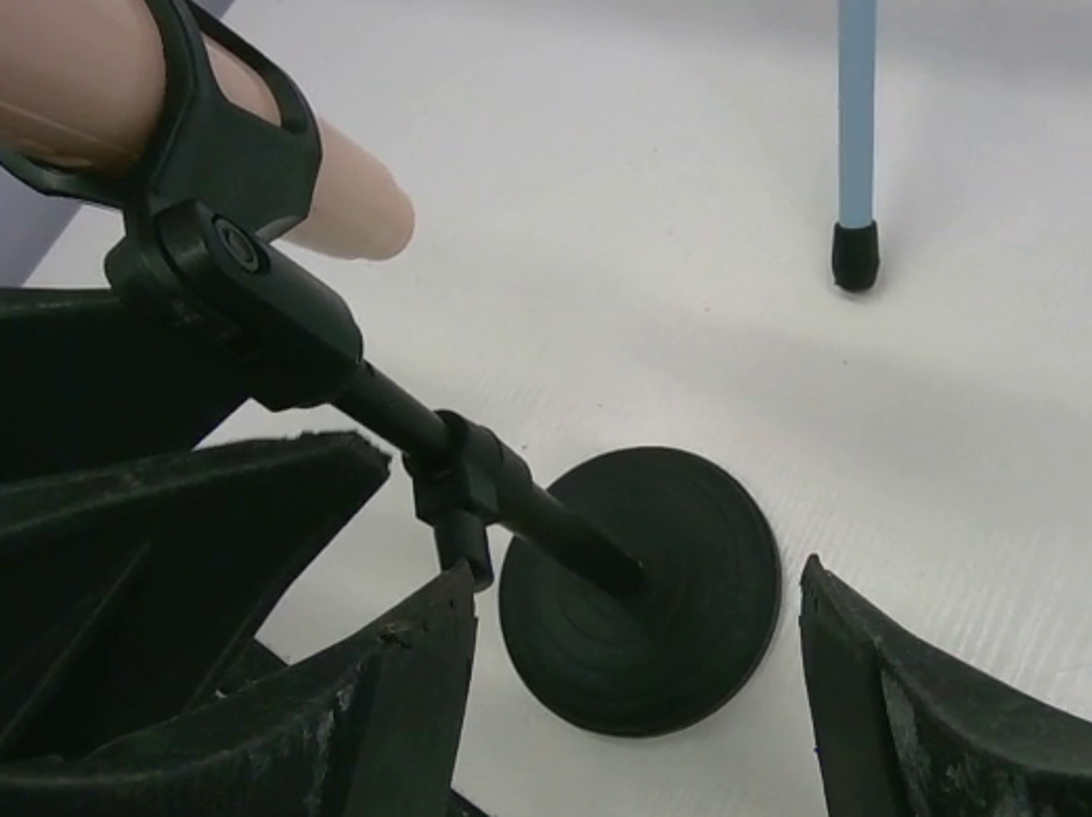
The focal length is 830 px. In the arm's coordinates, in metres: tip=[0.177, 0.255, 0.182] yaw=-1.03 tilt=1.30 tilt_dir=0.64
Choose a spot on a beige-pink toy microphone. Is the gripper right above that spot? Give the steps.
Beige-pink toy microphone: at (80, 70)
Where the gripper would land: (804, 713)
Gap right in the picture ≈ -0.057 m
Gap up in the picture ≈ 0.063 m
Picture right, in the arm's axes = (cos(yaw), sin(yaw)) = (cos(-1.03), sin(-1.03)) = (0.515, -0.857)
Picture up, in the arm's axes = (-sin(yaw), cos(yaw)) = (0.857, 0.515)
Move = gap right * picture right + gap up * picture up = -0.057 * (0.515, -0.857) + 0.063 * (0.857, 0.515) = (0.025, 0.081) m
New position = tip + move = (0.177, 0.255) + (0.025, 0.081) = (0.202, 0.336) m
Length of the move = sqrt(0.025^2 + 0.081^2) = 0.085 m
Lined up (within 0.02 m)? 0.085 >= 0.02, so no
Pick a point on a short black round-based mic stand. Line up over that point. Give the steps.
Short black round-based mic stand: at (638, 593)
Where the gripper would land: (804, 713)
Gap right in the picture ≈ -0.058 m
Gap up in the picture ≈ 0.045 m
Picture right, in the arm's axes = (cos(yaw), sin(yaw)) = (cos(-1.03), sin(-1.03)) = (0.515, -0.857)
Picture up, in the arm's axes = (-sin(yaw), cos(yaw)) = (0.857, 0.515)
Move = gap right * picture right + gap up * picture up = -0.058 * (0.515, -0.857) + 0.045 * (0.857, 0.515) = (0.009, 0.073) m
New position = tip + move = (0.177, 0.255) + (0.009, 0.073) = (0.186, 0.328) m
Length of the move = sqrt(0.009^2 + 0.073^2) = 0.074 m
Lined up to begin with (within 0.02 m)? 0.074 >= 0.02, so no
